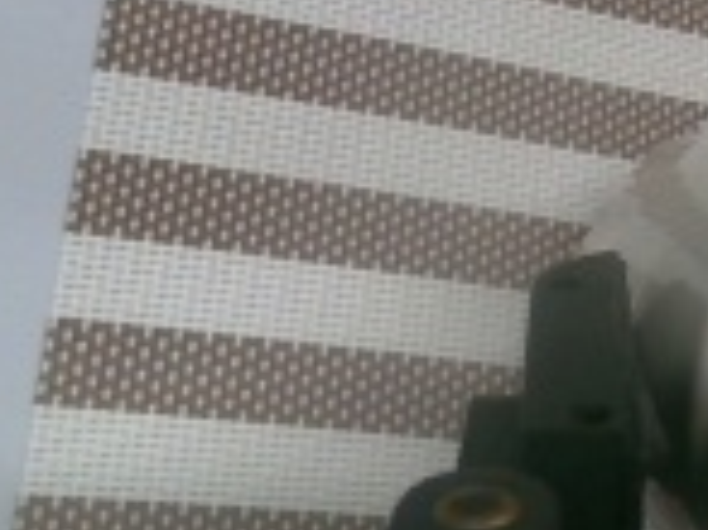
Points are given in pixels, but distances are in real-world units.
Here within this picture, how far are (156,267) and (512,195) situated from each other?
0.05 meters

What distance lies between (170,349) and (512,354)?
0.05 meters

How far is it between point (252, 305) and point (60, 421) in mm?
28

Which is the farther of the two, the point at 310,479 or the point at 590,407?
the point at 310,479

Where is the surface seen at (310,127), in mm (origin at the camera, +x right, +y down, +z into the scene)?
(-5, -19, 153)

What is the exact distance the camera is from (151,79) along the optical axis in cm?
15.2

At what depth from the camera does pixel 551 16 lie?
159 mm

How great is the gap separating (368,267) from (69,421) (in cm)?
4.3

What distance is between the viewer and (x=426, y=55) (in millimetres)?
156

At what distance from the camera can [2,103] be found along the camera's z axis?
15.0cm

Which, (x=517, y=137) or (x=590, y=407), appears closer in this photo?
(x=590, y=407)

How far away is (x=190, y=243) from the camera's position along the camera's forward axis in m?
0.15

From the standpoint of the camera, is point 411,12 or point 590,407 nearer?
point 590,407

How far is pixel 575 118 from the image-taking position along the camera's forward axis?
0.16m

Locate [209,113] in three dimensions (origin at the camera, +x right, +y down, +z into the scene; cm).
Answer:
(-1.9, -2.1, 15.2)

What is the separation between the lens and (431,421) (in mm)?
149

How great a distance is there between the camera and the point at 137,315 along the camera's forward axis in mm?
147

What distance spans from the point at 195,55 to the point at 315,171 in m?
0.02

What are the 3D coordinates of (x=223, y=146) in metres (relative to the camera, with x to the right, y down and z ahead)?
(-0.017, -0.016, 0.152)

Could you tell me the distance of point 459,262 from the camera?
5.99 inches
